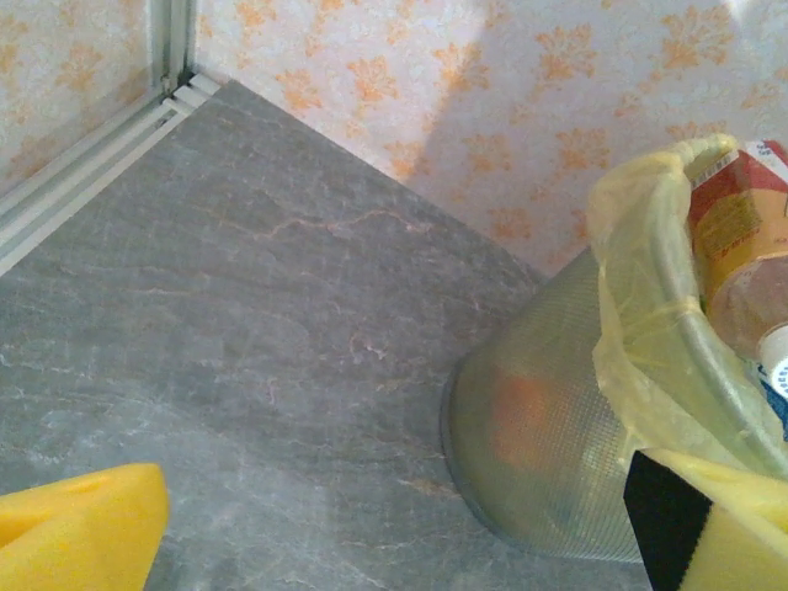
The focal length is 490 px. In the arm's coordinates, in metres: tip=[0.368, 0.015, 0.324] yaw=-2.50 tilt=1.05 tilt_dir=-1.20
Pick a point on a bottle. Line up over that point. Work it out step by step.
Bottle: at (736, 218)
Where the gripper would land: (212, 553)
Offset right in the image ~ 0.201 m
Offset up in the image ~ 0.143 m
Image right, in the arm's axes = (cos(yaw), sin(yaw)) = (cos(-2.50), sin(-2.50)) = (-0.801, -0.598)
Image up, in the arm's axes = (-sin(yaw), cos(yaw)) = (0.598, -0.801)
Move = offset right * image right + offset up * image up = 0.201 * (-0.801, -0.598) + 0.143 * (0.598, -0.801) = (-0.075, -0.235) m
Goal = tip + move = (0.368, 0.015) + (-0.075, -0.235) = (0.293, -0.220) m
Length of the move = sqrt((-0.075)**2 + (-0.235)**2) = 0.247 m
Lined up to begin with (within 0.02 m)? 0.247 >= 0.02, so no
